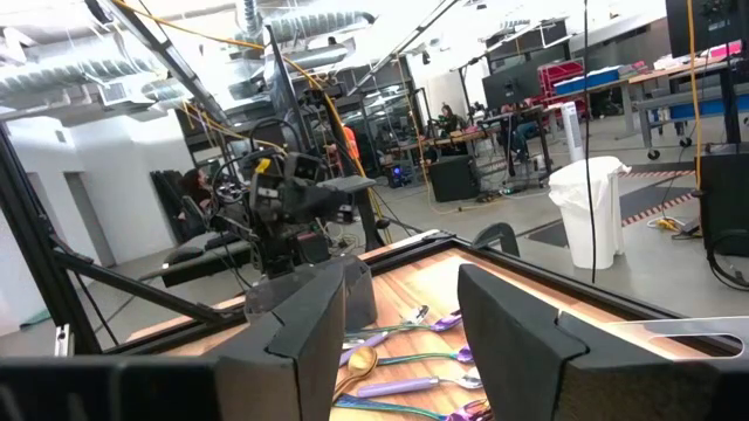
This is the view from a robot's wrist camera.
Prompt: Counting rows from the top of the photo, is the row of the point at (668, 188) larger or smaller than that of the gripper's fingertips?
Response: smaller

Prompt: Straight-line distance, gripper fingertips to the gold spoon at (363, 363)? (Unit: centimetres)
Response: roughly 41.1 centimetres

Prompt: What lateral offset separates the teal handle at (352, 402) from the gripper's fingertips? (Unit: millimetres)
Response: left 33 millimetres

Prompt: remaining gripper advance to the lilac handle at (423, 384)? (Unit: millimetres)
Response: roughly 225 millimetres

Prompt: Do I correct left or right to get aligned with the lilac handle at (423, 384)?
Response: right

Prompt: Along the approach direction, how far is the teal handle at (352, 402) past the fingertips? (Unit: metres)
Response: roughly 0.223 metres

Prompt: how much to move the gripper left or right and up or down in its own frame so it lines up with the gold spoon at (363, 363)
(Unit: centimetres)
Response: left 2.3 centimetres, down 29.2 centimetres

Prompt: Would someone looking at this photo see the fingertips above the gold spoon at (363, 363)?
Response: yes

